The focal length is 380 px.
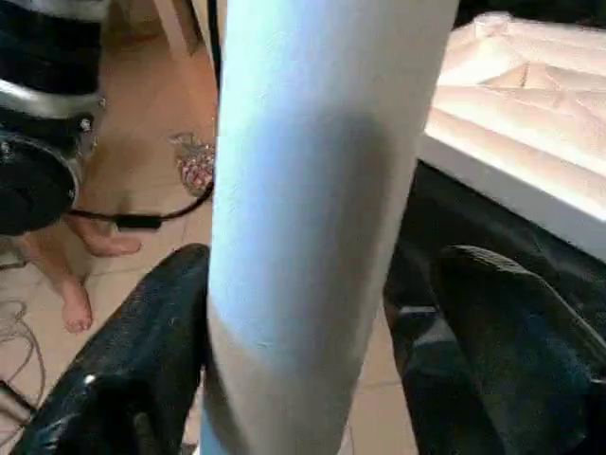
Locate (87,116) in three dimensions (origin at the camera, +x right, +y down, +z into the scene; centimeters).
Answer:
(-13.6, -7.4, 23.7)

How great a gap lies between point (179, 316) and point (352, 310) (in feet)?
0.10

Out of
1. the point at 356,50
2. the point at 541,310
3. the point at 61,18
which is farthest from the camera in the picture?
the point at 61,18

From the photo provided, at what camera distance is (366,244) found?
6.3cm

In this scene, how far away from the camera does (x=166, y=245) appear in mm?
1745

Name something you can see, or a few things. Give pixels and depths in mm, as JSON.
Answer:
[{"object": "leg", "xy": [312, 190], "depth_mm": 57}]

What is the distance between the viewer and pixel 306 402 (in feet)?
0.24

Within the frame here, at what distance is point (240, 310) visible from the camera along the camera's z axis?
67 mm

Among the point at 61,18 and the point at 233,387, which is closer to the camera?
the point at 233,387

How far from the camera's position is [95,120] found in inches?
9.61

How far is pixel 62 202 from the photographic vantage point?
0.796 ft

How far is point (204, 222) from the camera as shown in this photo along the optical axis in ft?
6.04

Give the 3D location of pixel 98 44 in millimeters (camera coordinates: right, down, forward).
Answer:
(-124, -115, 228)

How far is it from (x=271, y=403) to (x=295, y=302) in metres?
0.02

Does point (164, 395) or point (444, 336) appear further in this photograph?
point (444, 336)

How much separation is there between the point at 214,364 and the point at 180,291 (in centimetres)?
1.7

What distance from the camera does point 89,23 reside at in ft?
0.70
